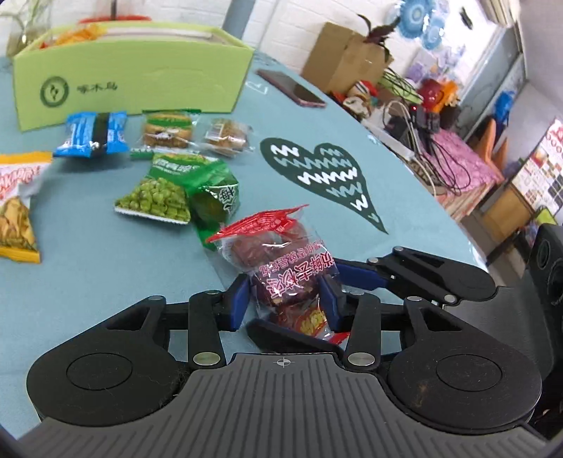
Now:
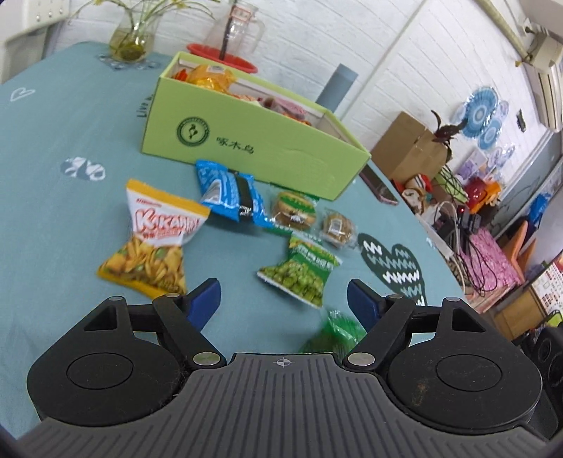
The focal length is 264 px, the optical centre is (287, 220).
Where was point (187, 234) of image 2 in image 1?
[26, 184]
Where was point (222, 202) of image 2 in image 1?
[75, 143]
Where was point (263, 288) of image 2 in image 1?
[121, 219]
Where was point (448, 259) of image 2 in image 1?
[408, 160]
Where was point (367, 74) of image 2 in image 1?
out of view
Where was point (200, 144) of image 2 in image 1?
[64, 101]
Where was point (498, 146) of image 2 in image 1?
[446, 45]
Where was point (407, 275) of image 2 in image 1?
[338, 174]
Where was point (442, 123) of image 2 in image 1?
[373, 25]
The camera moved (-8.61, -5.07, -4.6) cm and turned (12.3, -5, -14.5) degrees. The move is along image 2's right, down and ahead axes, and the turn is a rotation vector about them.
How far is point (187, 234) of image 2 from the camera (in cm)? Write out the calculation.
Match in image 1: (26, 184)
Lens distortion: too large to triangulate
Depth by eye ≈ 17.7 cm
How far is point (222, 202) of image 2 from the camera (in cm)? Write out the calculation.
Match in image 1: (75, 143)
Lens distortion: too large to triangulate
Depth by eye ≈ 23.1 cm
